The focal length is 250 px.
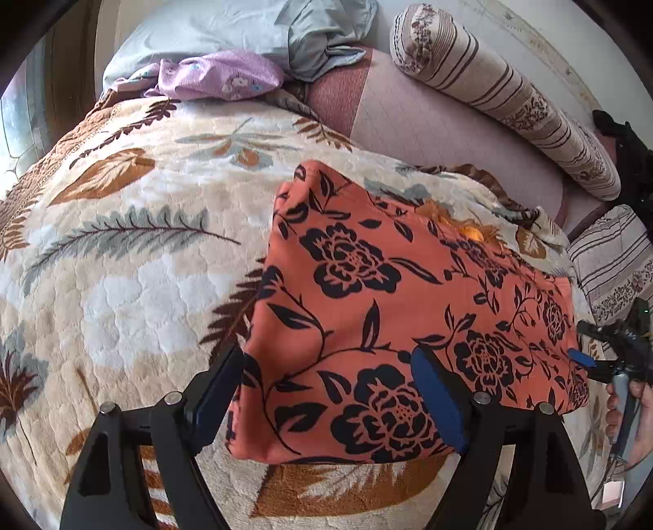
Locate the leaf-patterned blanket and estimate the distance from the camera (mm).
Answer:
[122, 244], 167 mm

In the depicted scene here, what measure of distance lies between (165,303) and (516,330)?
332 mm

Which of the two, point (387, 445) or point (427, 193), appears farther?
point (427, 193)

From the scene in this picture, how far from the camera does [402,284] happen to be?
185 millimetres

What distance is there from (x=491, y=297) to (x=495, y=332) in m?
0.04

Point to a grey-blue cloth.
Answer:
(318, 36)

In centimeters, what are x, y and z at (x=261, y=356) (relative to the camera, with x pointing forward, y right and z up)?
(12.7, -3.4, -4.1)

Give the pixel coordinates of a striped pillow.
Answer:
(612, 256)

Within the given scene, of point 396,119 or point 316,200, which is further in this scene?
point 396,119

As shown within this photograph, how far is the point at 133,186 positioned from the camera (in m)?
0.20

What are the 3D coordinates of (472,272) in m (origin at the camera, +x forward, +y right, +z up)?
(0.223, 0.149, 0.007)

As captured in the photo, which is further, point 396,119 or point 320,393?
point 396,119

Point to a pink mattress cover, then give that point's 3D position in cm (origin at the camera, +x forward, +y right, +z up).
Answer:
(441, 135), at (39.2, 22.6, 28.4)

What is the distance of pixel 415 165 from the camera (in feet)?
1.45

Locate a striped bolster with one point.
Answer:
(502, 97)

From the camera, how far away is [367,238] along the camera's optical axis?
205mm

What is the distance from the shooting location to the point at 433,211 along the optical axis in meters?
0.28

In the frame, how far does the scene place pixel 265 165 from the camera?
11.10 inches

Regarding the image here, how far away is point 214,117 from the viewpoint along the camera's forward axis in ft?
1.02

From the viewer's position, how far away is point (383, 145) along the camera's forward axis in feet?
1.39

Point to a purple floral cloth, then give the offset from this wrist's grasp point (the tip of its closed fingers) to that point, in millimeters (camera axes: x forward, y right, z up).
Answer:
[220, 77], offset (138, -163, 350)

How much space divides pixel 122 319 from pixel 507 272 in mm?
392

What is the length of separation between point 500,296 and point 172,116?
0.54m
